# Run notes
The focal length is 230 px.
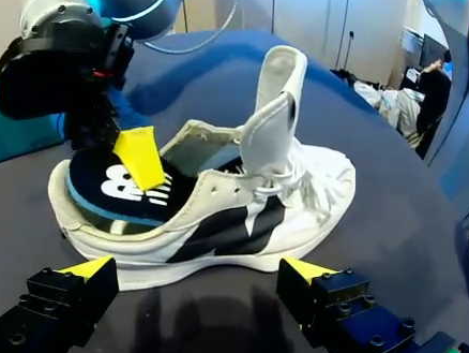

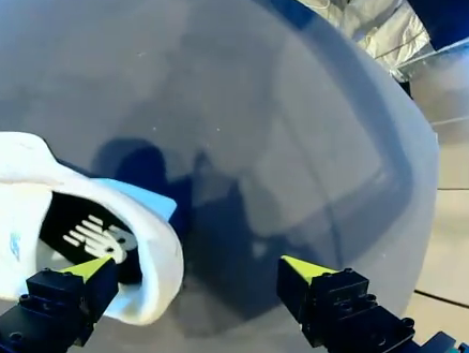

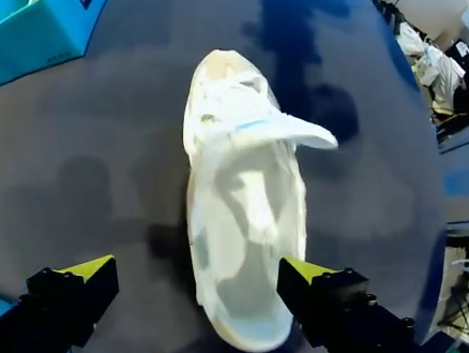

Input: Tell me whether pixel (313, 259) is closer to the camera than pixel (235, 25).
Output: Yes
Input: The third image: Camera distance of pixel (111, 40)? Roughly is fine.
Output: 28 centimeters
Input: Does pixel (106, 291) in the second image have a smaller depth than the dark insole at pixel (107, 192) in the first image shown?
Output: Yes
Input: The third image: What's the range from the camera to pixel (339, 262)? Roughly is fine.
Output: 25 centimeters
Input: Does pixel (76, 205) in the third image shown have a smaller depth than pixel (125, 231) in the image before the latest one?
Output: No
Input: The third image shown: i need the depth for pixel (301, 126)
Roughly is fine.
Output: 9 centimeters
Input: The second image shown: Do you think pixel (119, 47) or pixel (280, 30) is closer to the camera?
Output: Pixel (119, 47)
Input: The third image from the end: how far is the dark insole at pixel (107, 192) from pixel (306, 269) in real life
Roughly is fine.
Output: 12 centimeters
